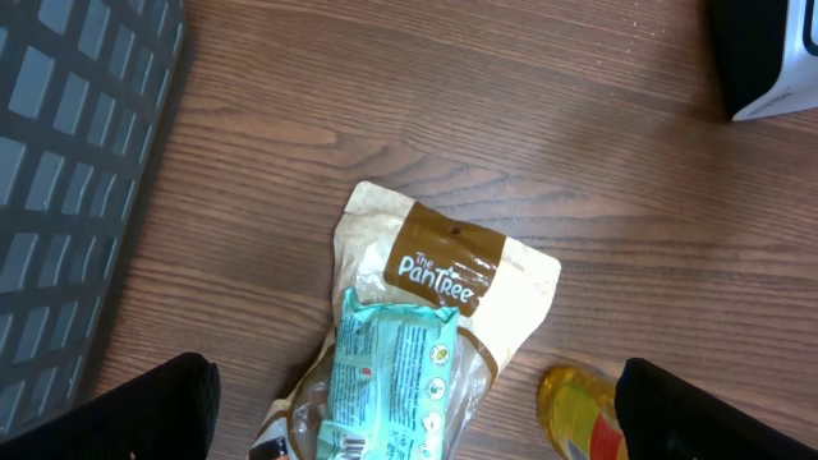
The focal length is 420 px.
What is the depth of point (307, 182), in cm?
30.5
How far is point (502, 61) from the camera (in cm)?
32.2
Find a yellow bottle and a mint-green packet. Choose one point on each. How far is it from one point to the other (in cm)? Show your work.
Yellow bottle: pixel (575, 398), depth: about 26.4 cm
Mint-green packet: pixel (385, 422), depth: about 24.6 cm
Difference in the image plane: about 12.1 cm
Depth difference = 26.4 - 24.6 = 1.8 cm
Distance = sqrt(difference in the image plane^2 + depth difference^2) = sqrt(12.1^2 + 1.8^2) = 12.2 cm
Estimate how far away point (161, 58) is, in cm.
24.8
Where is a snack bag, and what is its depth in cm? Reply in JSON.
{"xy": [430, 261], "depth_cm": 27.0}
